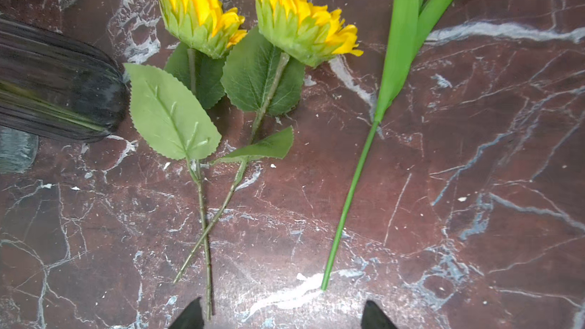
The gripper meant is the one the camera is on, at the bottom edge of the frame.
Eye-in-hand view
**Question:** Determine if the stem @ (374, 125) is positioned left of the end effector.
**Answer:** no

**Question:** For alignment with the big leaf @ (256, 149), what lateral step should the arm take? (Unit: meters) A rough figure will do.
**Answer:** 0.02 m left

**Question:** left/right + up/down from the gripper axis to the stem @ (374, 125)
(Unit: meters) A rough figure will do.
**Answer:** 0.08 m right, 0.03 m up

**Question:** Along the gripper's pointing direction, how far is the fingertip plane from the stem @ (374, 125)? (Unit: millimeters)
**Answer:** 136 mm

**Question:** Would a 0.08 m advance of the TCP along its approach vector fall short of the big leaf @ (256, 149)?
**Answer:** yes

